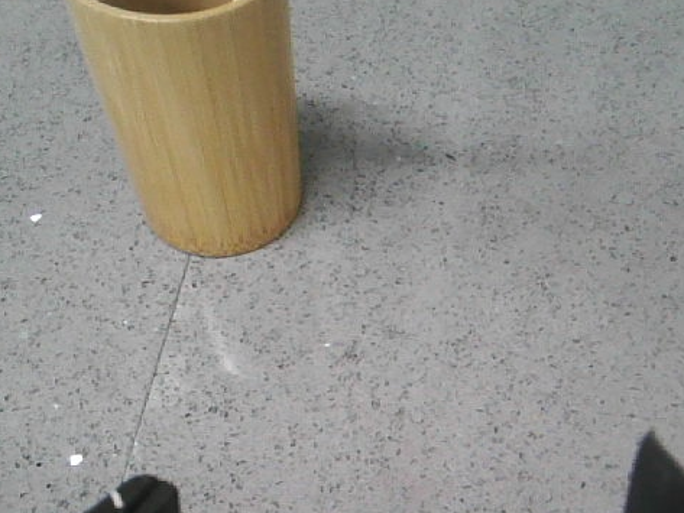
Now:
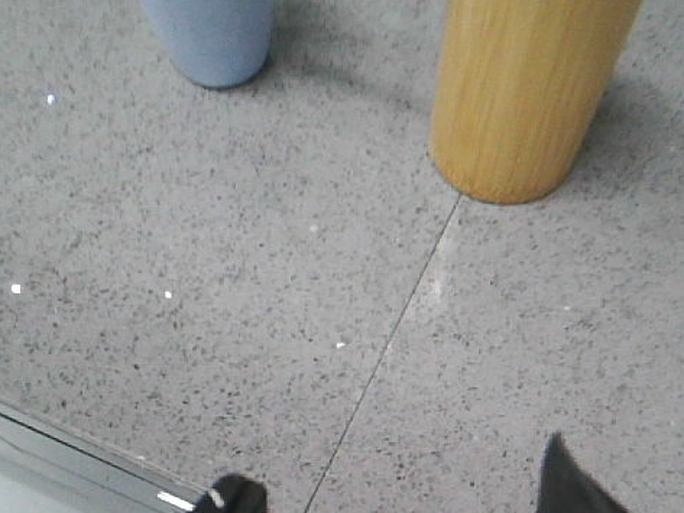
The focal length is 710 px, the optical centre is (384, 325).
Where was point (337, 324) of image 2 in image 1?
[69, 436]
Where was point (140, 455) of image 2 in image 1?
out of view
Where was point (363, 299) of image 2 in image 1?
[96, 399]
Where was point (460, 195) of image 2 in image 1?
[189, 257]
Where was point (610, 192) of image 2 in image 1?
[347, 215]
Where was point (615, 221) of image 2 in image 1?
[357, 243]
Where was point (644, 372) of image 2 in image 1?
[419, 389]
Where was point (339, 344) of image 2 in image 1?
[74, 459]
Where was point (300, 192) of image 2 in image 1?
[1, 299]
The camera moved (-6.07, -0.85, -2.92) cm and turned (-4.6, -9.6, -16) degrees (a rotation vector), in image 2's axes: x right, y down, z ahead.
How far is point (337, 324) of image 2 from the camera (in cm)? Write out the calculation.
Match in image 1: (69, 436)
Lens distortion: small
Without the rotation = (69, 436) rotated by (4.6, 9.6, 16) degrees = (193, 305)
Parallax in x = 193 - 337 = -144 px
Pixels from centre = 193 - 384 = -191 px
Depth = (focal length * move right - pixels from centre * move ahead) / parallax = (710 * (-6.07) - (-191) * (-2.92)) / (-144) = (-4309.7 - 557.72) / (-144) = -4867.42 / (-144) = 33.8 cm
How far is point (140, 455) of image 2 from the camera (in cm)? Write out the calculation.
Match in image 1: out of view, so can't triangulate
Depth by eye ≈ 31.3 cm
